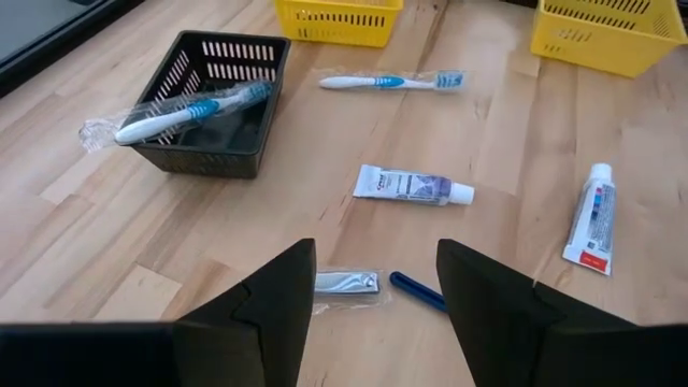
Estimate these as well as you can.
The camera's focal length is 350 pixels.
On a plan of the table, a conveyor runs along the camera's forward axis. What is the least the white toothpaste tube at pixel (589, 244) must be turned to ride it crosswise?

74°

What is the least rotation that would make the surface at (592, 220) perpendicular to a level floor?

66°

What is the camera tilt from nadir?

34°

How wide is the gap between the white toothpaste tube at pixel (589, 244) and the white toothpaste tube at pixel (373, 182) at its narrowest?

0.082 meters

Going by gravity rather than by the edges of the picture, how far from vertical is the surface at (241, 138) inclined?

88°

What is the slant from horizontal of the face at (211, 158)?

78°

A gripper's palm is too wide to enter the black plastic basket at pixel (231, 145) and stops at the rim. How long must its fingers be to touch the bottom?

0.051 meters

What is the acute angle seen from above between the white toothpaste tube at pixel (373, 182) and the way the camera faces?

74°

